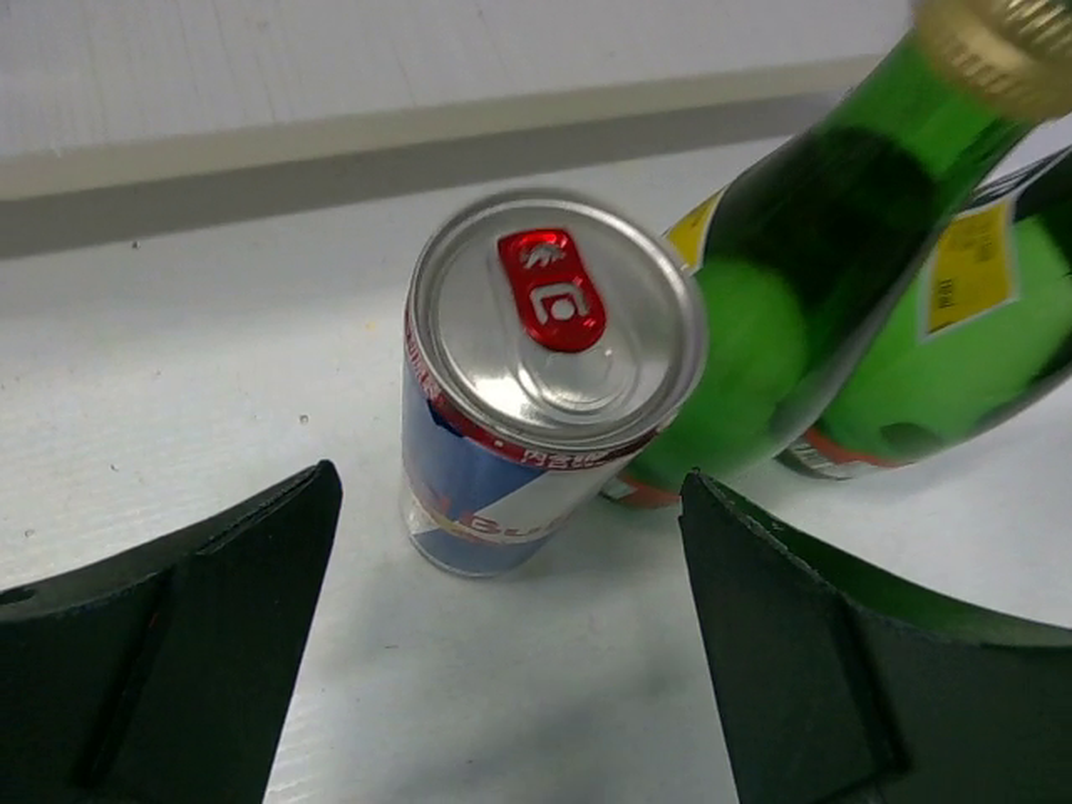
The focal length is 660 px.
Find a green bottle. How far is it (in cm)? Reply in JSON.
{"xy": [813, 242], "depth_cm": 12.5}
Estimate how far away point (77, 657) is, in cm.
6.5
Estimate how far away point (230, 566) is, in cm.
9.7
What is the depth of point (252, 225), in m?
0.255
